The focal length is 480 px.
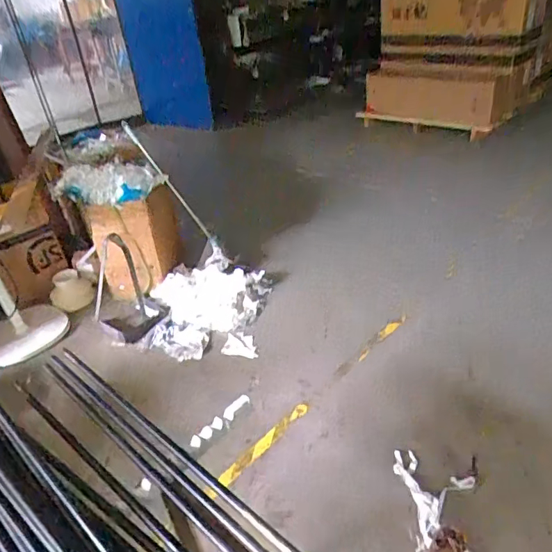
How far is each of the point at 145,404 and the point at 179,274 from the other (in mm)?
632

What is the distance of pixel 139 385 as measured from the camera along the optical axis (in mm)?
2081

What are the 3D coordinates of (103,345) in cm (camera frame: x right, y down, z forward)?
(-74.5, 30.3, 208.7)

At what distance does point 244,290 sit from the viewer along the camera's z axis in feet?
7.489

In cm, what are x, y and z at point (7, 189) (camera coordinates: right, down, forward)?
(-143.6, -46.3, 257.6)

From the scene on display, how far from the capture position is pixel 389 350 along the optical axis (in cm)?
186.3

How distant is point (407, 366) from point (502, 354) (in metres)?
0.357

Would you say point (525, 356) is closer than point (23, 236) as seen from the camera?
Yes

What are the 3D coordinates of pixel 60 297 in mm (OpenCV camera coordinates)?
(-1063, 108, 2382)

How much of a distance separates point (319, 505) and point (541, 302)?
1.082 meters

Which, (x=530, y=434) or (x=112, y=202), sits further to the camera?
(x=112, y=202)

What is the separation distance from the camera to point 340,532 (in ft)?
4.500

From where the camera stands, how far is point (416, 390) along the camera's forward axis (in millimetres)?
1770

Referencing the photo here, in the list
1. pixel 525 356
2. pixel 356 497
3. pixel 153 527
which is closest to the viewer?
pixel 153 527

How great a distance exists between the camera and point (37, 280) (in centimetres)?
232.3

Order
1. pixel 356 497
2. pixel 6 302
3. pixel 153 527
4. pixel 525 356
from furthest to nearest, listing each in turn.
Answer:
pixel 6 302 > pixel 525 356 > pixel 356 497 > pixel 153 527

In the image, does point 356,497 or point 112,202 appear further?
point 112,202

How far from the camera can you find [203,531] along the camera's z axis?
2.477ft

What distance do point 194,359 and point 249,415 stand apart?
452mm

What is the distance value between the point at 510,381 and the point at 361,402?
53.6 centimetres

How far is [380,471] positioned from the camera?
1.557 meters

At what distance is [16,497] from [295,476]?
89.9 cm

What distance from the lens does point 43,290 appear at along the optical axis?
7.632 ft
